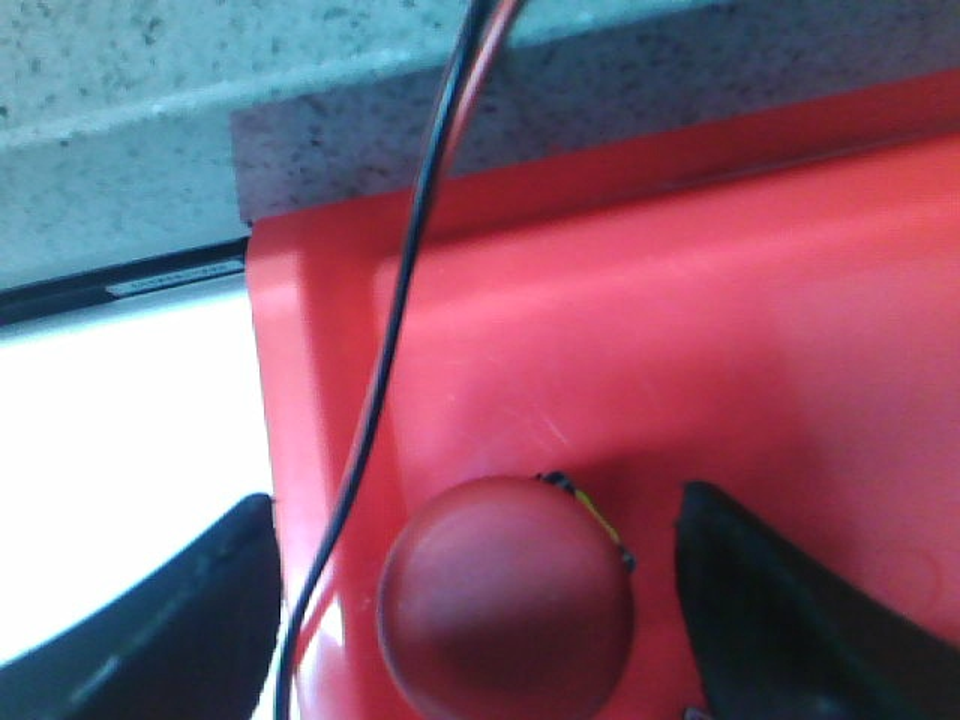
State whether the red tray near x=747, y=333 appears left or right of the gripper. Should be right.
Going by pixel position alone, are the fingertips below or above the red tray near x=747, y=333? In the image, the fingertips are below the red tray near x=747, y=333.
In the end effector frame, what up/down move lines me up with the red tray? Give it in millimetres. The red tray is 6 mm up.
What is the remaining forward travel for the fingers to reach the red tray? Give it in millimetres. About 82 mm, forward only.
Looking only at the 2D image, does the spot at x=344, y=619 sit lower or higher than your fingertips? The spot at x=344, y=619 is lower in the 2D image.
